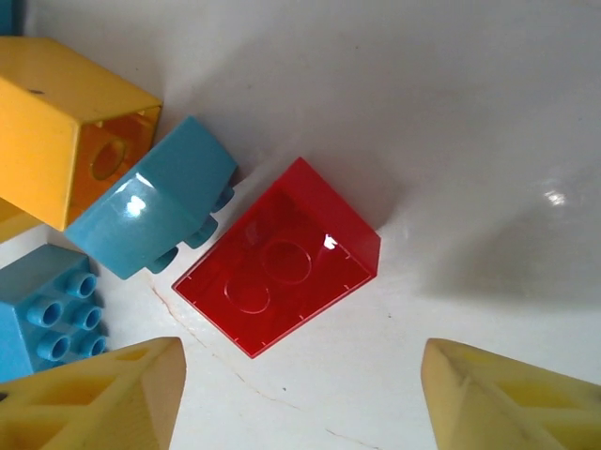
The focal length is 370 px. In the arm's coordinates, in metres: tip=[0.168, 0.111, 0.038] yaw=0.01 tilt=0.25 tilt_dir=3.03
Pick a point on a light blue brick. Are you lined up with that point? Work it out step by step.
Light blue brick: at (156, 220)
Going straight down, the gripper lands at: (324, 294)
Offset right in the image ≈ -0.034 m
Offset up in the image ≈ 0.035 m
Image right, in the arm's axes = (cos(yaw), sin(yaw)) = (cos(0.01), sin(0.01)) = (1.000, 0.010)
Image up, in the arm's axes = (-sin(yaw), cos(yaw)) = (-0.010, 1.000)
Move = offset right × image right + offset up × image up = -0.034 × (1.000, 0.010) + 0.035 × (-0.010, 1.000) = (-0.034, 0.035) m
Target = tip + move = (0.168, 0.111) + (-0.034, 0.035) = (0.134, 0.146) m
Length of the move = √((-0.034)² + 0.035²) = 0.049 m
Lined up (within 0.02 m)? 0.049 ≥ 0.02, so no
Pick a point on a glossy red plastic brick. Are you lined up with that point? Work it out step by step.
Glossy red plastic brick: at (282, 258)
Going straight down, the gripper lands at: (324, 294)
Offset right in the image ≈ -0.009 m
Offset up in the image ≈ 0.022 m
Image right, in the arm's axes = (cos(yaw), sin(yaw)) = (cos(0.01), sin(0.01)) = (1.000, 0.010)
Image up, in the arm's axes = (-sin(yaw), cos(yaw)) = (-0.010, 1.000)
Move = offset right × image right + offset up × image up = -0.009 × (1.000, 0.010) + 0.022 × (-0.010, 1.000) = (-0.009, 0.022) m
Target = tip + move = (0.168, 0.111) + (-0.009, 0.022) = (0.159, 0.133) m
Length of the move = √((-0.009)² + 0.022²) = 0.024 m
Lined up (within 0.02 m)? 0.024 ≥ 0.02, so no
